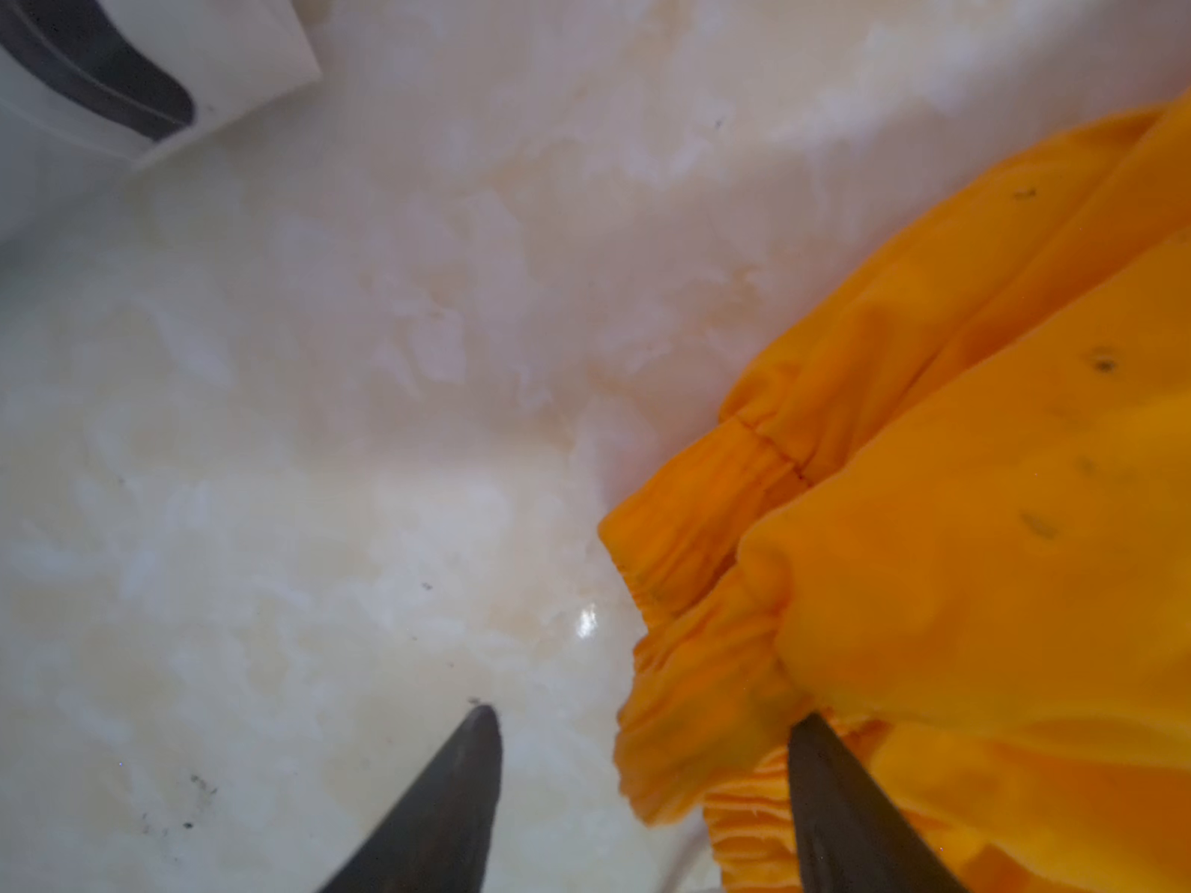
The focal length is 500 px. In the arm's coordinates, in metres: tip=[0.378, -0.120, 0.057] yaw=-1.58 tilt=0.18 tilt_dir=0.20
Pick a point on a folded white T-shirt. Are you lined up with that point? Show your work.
Folded white T-shirt: at (236, 70)
Spot straight below the gripper: (639, 717)
Offset right in the image: about -0.085 m
Offset up in the image: about 0.117 m
Image right, in the arm's axes = (cos(yaw), sin(yaw)) = (cos(-1.58), sin(-1.58)) = (-0.009, -1.000)
Image up, in the arm's axes = (-sin(yaw), cos(yaw)) = (1.000, -0.009)
Move = offset right * image right + offset up * image up = -0.085 * (-0.009, -1.000) + 0.117 * (1.000, -0.009) = (0.118, 0.084) m
Goal = tip + move = (0.378, -0.120) + (0.118, 0.084) = (0.496, -0.036) m
Length of the move = sqrt(0.118^2 + 0.084^2) = 0.145 m
Lined up (within 0.02 m)? 0.145 >= 0.02, so no
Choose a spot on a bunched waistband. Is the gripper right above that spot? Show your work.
Bunched waistband: at (687, 560)
Spot straight below the gripper: (639, 717)
Offset right in the image: about 0.010 m
Offset up in the image: about 0.020 m
Image right, in the arm's axes = (cos(yaw), sin(yaw)) = (cos(-1.58), sin(-1.58)) = (-0.009, -1.000)
Image up, in the arm's axes = (-sin(yaw), cos(yaw)) = (1.000, -0.009)
Move = offset right * image right + offset up * image up = 0.010 * (-0.009, -1.000) + 0.020 * (1.000, -0.009) = (0.020, -0.010) m
Goal = tip + move = (0.378, -0.120) + (0.020, -0.010) = (0.398, -0.130) m
Length of the move = sqrt(0.020^2 + (-0.010)^2) = 0.022 m
Lined up (within 0.02 m)? 0.022 >= 0.02, so no
